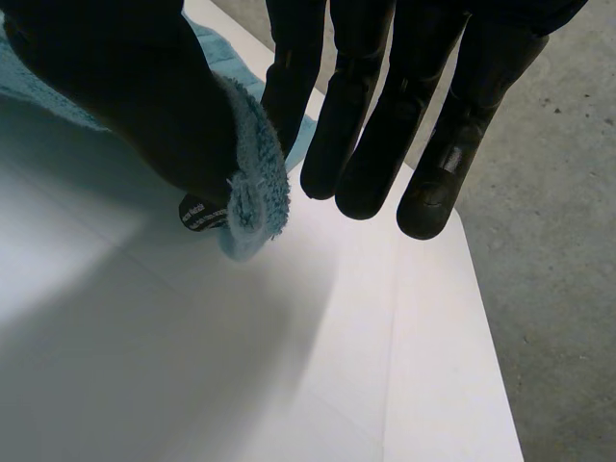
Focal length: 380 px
<question>What depth does the camera see point (563, 394) at?
(A) 77.8 cm (B) 155.2 cm</question>
<answer>A</answer>
<question>What's the as-the-crow-flies distance from point (17, 190) to point (298, 422)?
(A) 15.8 cm (B) 44.6 cm (C) 26.6 cm</question>
<answer>A</answer>
<question>Compute the depth of point (467, 306) in camera coordinates.
(A) 38.9 cm (B) 87.2 cm (C) 58.2 cm</question>
<answer>A</answer>
<question>Need depth of point (17, 190) from the camera.
(A) 6.0 cm (B) 9.8 cm (C) 16.0 cm (D) 26.1 cm</question>
<answer>C</answer>
<question>Give the depth of point (83, 141) relative to the camera.
(A) 20.4 cm (B) 10.8 cm (C) 38.4 cm (D) 72.4 cm</question>
<answer>A</answer>
<question>Find the distance between point (111, 447) and point (563, 394).
(A) 44.5 cm (B) 93.0 cm</question>
<answer>B</answer>
<question>Can you tell how far point (482, 351) is from the camera?
(A) 34.0 cm (B) 68.8 cm</question>
<answer>A</answer>
